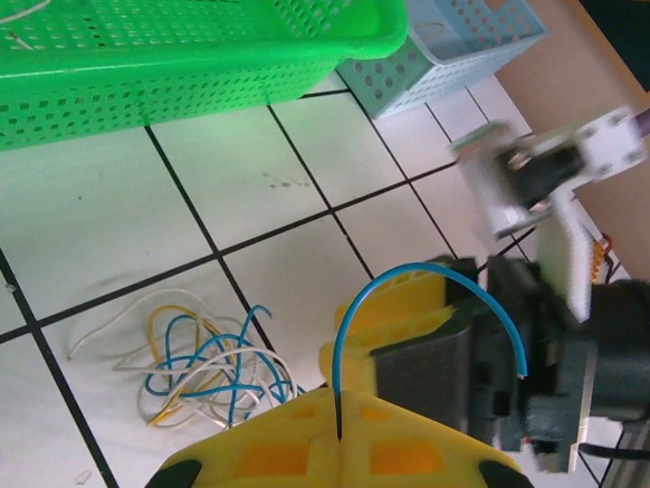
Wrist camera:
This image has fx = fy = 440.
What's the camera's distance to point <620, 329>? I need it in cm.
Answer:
Somewhere near 16.7 cm.
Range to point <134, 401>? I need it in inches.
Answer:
Roughly 8.2 in.
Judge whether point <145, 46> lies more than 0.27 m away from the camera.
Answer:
no
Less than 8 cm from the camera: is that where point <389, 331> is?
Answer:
no
